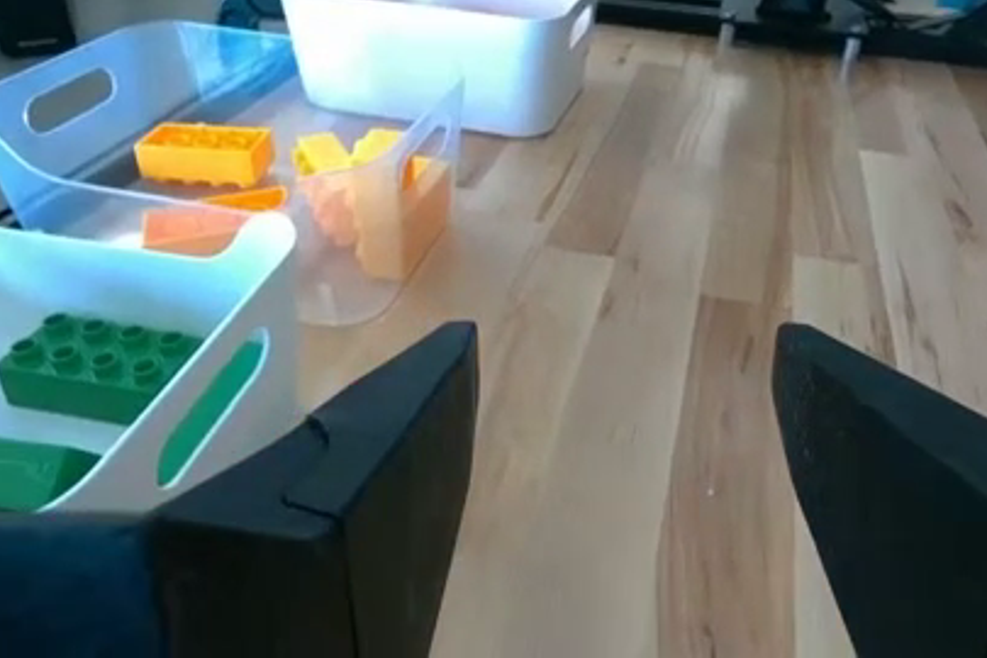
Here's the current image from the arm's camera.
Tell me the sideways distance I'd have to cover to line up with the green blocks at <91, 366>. 18.3 centimetres left
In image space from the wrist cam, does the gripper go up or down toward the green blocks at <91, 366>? Down
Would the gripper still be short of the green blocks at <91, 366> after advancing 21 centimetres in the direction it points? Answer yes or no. No
